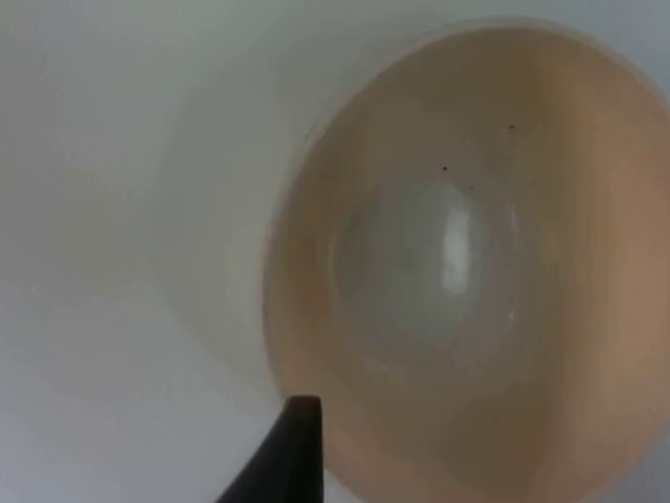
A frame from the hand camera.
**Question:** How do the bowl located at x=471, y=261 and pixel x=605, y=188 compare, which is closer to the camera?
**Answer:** Pretty sure it's pixel x=605, y=188.

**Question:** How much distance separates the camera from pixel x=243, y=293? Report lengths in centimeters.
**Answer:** Close to 23 centimeters.

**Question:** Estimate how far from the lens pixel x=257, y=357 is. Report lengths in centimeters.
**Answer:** Depth: 24 centimeters.

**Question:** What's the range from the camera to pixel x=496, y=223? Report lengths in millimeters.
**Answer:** Estimated at 259 millimeters.

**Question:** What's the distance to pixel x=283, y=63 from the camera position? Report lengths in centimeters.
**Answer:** I'd estimate 23 centimeters.

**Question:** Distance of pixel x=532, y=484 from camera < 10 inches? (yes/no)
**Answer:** Yes

